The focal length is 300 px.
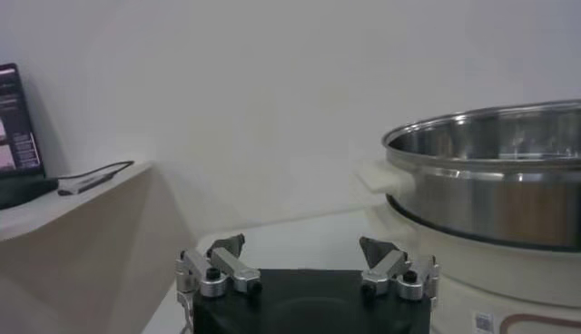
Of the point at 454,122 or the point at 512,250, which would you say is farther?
the point at 454,122

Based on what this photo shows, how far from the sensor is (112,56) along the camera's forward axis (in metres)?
0.640

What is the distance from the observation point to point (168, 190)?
720 mm

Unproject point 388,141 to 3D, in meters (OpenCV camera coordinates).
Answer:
(0.128, -0.036, 0.398)

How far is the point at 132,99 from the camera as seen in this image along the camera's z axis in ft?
2.176

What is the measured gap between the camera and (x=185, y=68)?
64.3 centimetres

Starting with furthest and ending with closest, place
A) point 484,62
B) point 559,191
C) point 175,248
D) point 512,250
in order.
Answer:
point 175,248 → point 484,62 → point 512,250 → point 559,191

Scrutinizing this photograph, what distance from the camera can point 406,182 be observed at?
0.302 m

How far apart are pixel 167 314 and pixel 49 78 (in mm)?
573

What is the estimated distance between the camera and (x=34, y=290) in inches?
31.52

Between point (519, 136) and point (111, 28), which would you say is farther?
point (111, 28)

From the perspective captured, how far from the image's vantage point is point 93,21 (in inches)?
24.49

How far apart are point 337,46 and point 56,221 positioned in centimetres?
79.3

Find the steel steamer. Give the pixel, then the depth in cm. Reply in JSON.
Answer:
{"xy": [495, 171], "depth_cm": 23.5}

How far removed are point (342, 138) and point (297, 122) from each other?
4.24 inches

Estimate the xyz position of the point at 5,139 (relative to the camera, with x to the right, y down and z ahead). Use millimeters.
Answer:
(-631, -64, 653)

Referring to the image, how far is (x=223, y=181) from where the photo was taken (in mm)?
710

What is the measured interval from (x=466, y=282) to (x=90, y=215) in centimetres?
81.0
